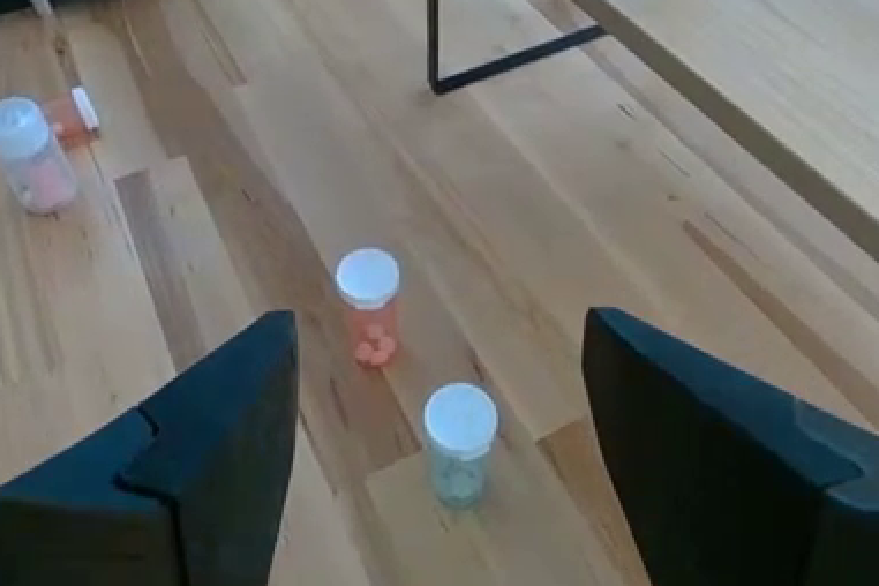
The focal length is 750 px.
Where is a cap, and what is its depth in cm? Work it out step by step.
Pixel: (14, 130)
Edges: (0, 102), (27, 155)
Span in pixels = √((27 - 0)² + (155 - 102)²) = 59 px
True span ≈ 3.3 cm
Depth = focal length × true span / span in pixels = 750 × 3.3 / 59 = 41.9 cm
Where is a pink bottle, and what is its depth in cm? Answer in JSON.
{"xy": [370, 266], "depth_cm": 31.6}
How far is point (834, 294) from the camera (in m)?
0.37
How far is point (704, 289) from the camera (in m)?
0.37
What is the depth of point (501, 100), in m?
0.47
